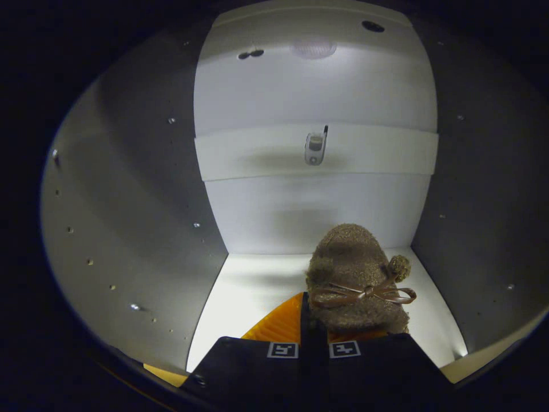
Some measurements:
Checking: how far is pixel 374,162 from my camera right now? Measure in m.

Looks like 0.210 m.

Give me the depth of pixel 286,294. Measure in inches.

It's about 8.9 in away.

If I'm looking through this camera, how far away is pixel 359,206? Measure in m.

Depth: 0.247 m.

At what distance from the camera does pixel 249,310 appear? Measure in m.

Pixel 249,310 sits about 0.209 m away.

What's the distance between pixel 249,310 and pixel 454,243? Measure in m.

roughly 0.282 m

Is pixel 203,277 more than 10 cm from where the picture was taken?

Yep

